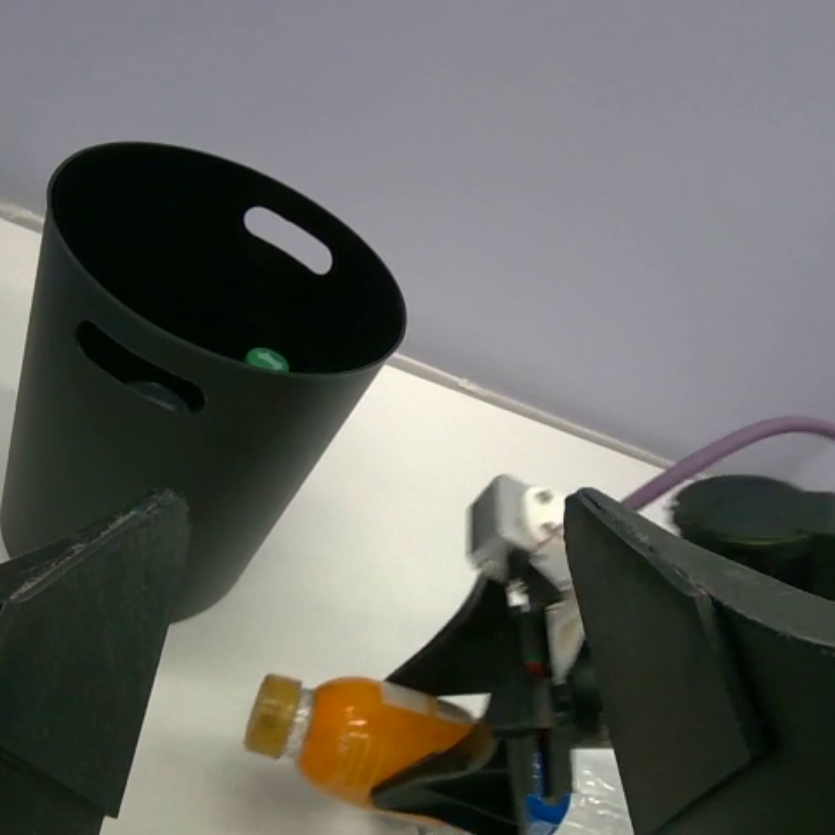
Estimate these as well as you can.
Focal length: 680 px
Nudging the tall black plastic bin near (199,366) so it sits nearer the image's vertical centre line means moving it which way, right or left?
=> Right
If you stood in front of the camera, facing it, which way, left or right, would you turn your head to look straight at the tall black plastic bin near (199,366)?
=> Right
